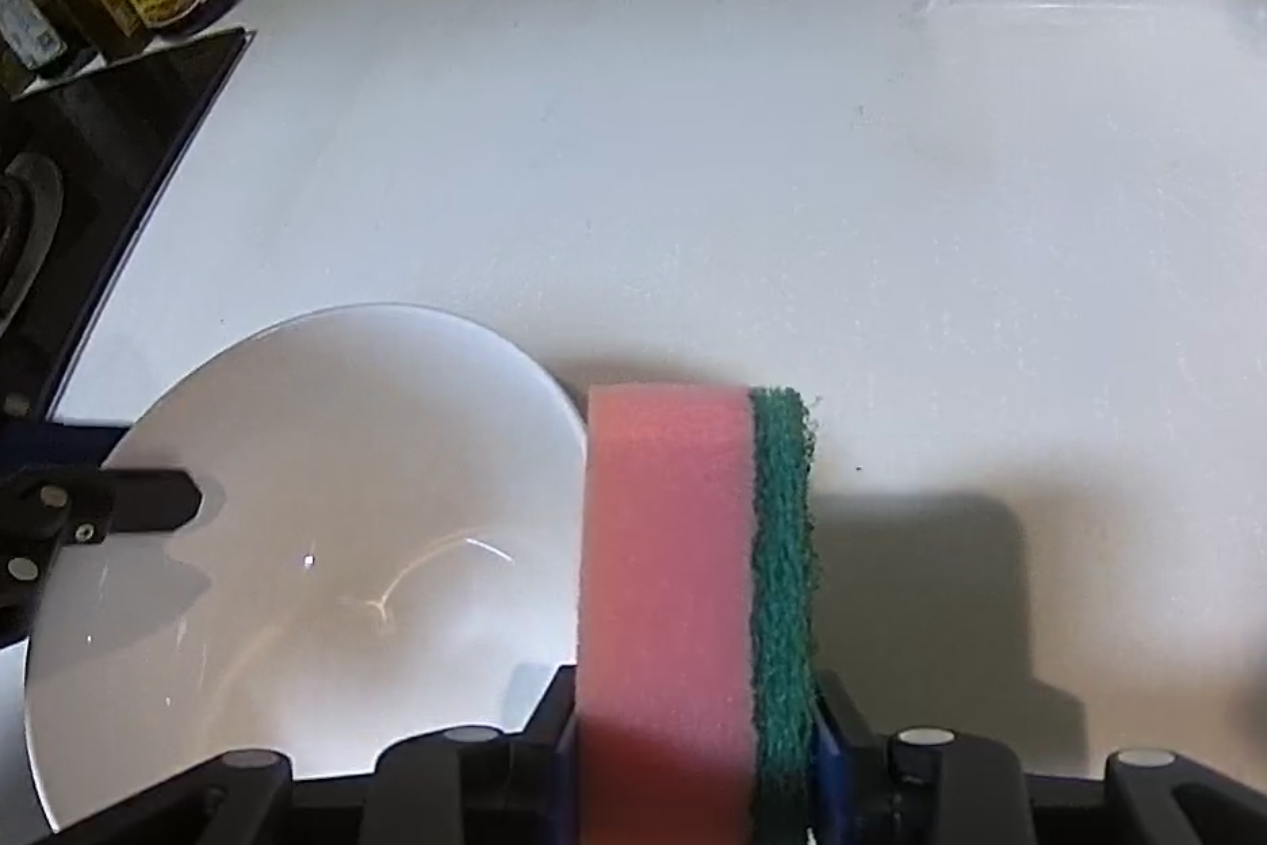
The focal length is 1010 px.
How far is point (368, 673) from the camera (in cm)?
26.6
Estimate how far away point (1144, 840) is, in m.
0.072
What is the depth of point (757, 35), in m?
0.383
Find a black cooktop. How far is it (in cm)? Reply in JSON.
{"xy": [111, 132], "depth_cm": 46.9}
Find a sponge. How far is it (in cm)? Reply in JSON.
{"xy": [697, 558], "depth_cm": 13.2}
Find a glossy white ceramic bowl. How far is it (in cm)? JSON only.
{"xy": [367, 584], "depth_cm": 27.3}
